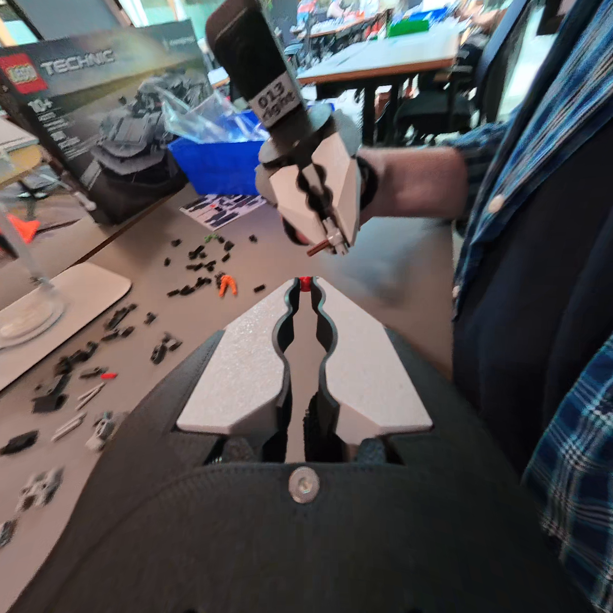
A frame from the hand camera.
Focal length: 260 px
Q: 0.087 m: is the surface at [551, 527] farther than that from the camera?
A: Yes
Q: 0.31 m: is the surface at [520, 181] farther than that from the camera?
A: No
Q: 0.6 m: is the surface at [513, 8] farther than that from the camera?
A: Yes
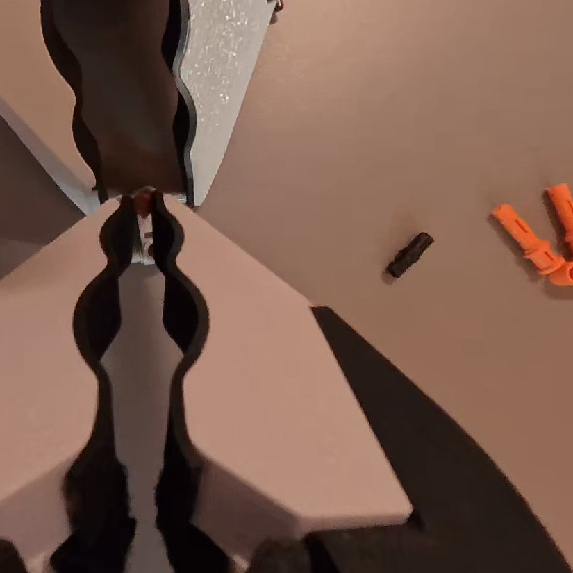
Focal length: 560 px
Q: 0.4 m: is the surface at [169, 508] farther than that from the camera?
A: No
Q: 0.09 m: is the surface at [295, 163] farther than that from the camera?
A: Yes
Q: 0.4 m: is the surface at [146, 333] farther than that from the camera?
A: No
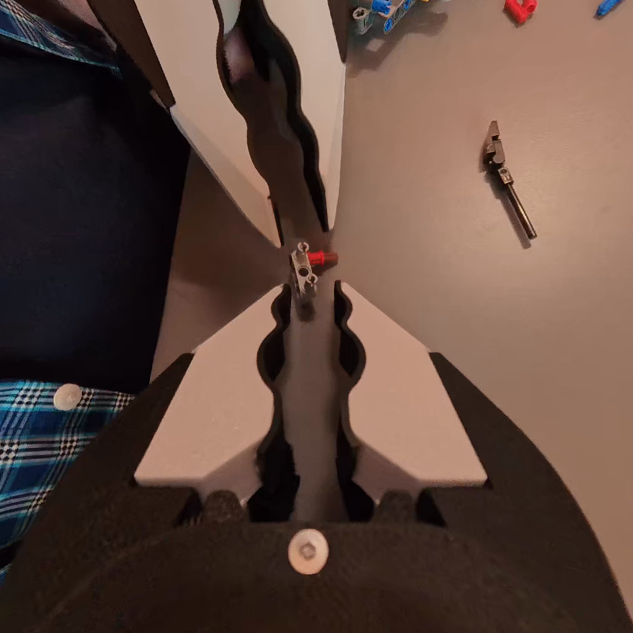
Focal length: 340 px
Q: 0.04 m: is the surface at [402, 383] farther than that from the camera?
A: Yes
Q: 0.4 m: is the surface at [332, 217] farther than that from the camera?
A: No
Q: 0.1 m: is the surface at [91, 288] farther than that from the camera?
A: Yes
